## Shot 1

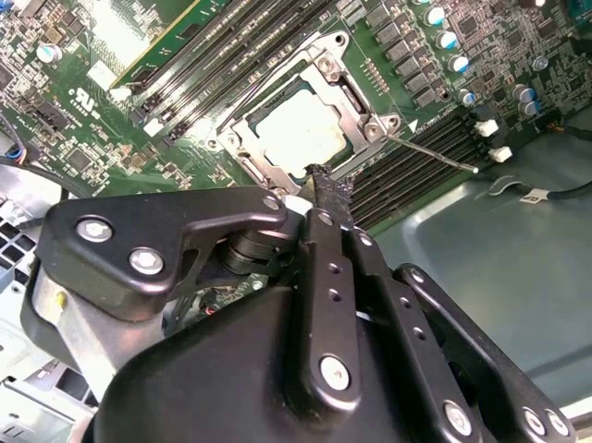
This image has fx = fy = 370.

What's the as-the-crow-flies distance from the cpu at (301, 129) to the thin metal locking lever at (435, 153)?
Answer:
8 cm
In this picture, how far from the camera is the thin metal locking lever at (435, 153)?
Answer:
22 cm
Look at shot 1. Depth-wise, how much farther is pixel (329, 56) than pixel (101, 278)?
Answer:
13 cm
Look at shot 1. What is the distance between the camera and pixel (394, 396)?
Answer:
7 cm
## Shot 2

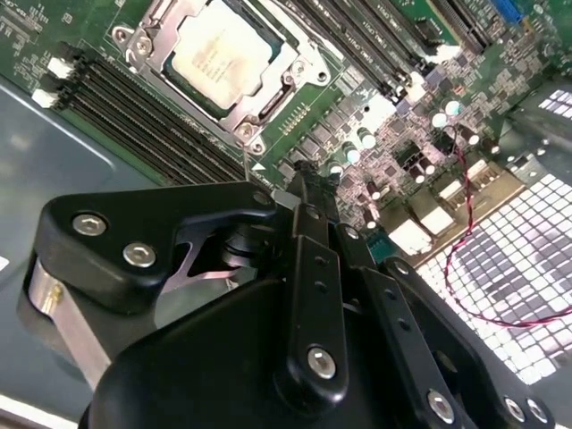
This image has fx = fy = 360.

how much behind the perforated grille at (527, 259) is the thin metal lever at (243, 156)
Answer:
6 cm
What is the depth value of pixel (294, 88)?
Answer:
19 cm
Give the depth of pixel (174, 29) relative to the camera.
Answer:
18 cm
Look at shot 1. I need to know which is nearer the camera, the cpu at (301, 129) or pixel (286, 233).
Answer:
Pixel (286, 233)
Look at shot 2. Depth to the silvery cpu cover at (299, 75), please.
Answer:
19 cm
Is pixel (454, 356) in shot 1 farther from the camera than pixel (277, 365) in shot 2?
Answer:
Yes
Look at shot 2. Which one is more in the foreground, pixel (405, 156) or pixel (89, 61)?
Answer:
Pixel (89, 61)
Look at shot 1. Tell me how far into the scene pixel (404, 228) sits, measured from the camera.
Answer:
25 cm
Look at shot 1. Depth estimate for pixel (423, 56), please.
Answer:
20 cm
